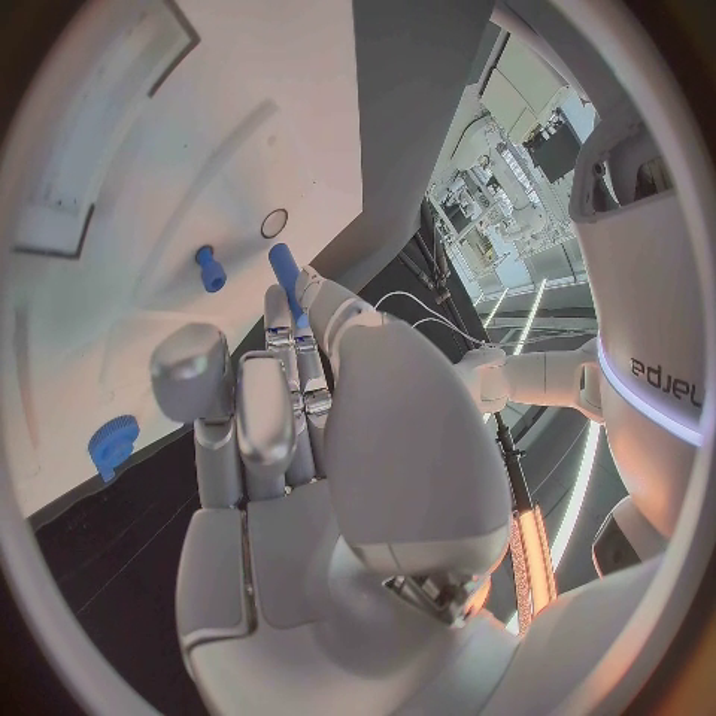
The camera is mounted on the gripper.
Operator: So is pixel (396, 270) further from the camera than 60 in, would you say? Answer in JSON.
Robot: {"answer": false}
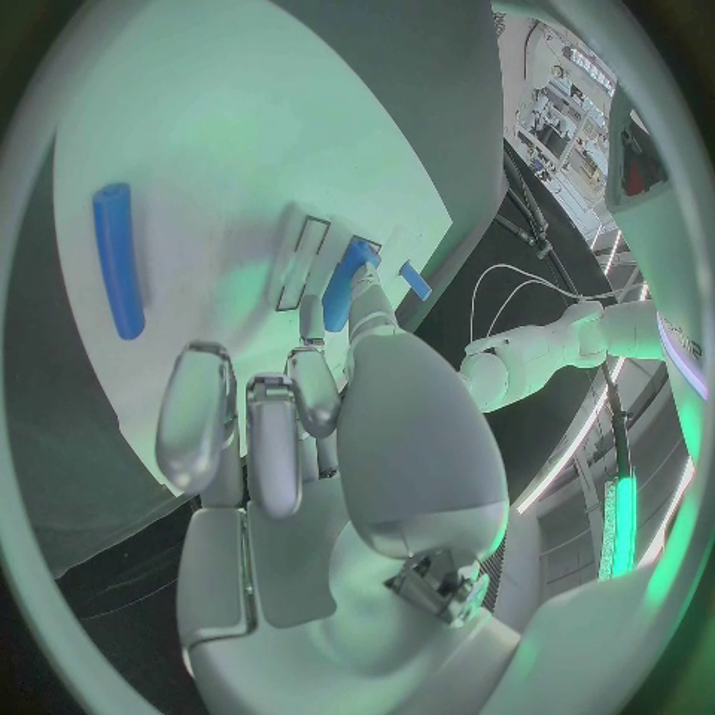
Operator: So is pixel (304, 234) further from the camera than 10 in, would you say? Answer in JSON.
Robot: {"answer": false}
